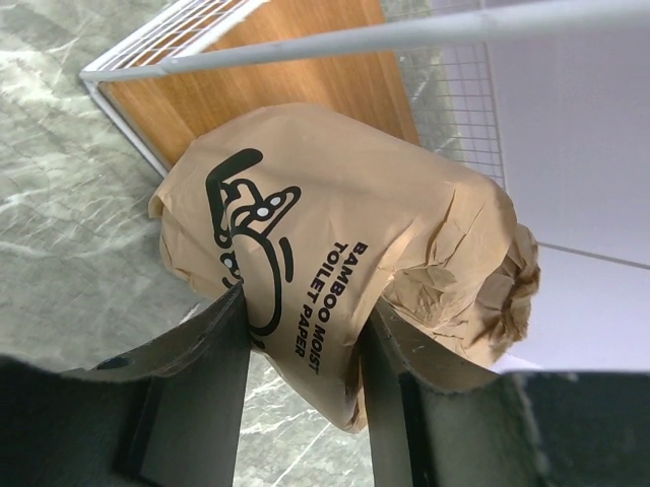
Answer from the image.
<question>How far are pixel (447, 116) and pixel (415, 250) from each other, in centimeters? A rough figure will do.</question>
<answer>33</answer>
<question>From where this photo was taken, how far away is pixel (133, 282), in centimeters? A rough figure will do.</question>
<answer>21</answer>
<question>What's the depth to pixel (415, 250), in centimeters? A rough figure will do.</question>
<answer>12</answer>
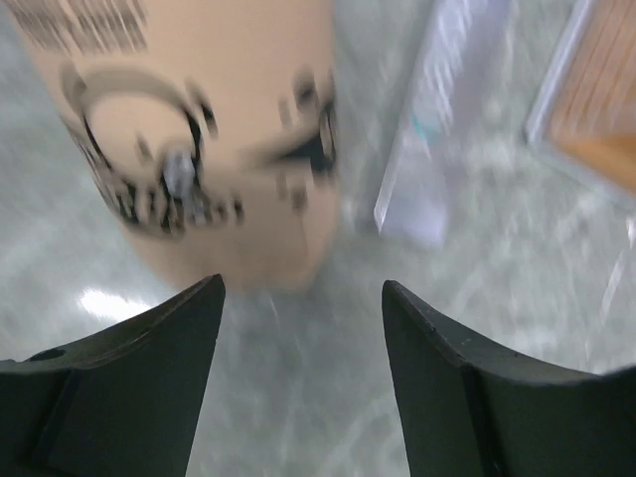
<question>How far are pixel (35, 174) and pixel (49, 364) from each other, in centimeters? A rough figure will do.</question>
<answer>19</answer>
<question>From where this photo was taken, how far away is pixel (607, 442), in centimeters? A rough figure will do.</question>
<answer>4</answer>
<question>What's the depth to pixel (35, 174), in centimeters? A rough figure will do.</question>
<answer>21</answer>
